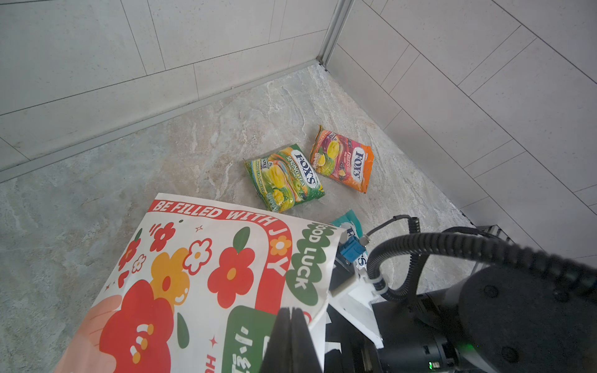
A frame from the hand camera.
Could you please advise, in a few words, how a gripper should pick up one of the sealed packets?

Pinch it gently by an edge.

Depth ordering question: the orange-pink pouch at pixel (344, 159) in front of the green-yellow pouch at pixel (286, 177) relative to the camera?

no

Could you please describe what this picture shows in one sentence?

A robot's wrist camera looks down at small, colourful Fox's packets on a marbled grey-beige surface, beside a large white item printed with bright flowers and black robot hardware with a cable.

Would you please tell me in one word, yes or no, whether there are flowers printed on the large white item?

Yes

